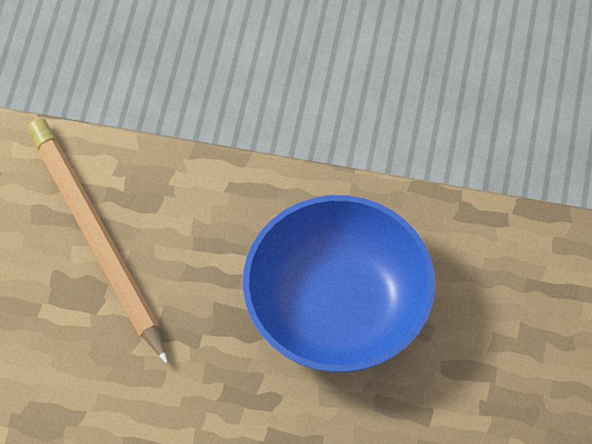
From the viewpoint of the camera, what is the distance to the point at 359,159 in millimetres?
1866

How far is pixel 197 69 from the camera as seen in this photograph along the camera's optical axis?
1.917 m

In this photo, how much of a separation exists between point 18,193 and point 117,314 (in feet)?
0.273

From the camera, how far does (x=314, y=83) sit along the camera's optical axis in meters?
1.909

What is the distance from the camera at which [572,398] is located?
78.0cm

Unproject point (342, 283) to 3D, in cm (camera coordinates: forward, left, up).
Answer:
(80.2, -2.2, -2.9)

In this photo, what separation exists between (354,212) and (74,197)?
13.7cm

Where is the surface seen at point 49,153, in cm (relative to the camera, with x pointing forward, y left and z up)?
(82.6, 12.1, 3.4)

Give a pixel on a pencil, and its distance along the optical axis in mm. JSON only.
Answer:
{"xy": [97, 235], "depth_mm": 806}

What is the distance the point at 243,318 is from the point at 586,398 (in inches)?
6.50

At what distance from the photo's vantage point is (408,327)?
778 millimetres

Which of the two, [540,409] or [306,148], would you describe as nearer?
[540,409]

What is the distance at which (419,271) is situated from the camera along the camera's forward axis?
30.97 inches

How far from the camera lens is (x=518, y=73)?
191.3 cm

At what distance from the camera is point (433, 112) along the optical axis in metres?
1.892

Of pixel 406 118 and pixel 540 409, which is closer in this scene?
pixel 540 409

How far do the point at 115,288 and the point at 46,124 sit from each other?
96mm
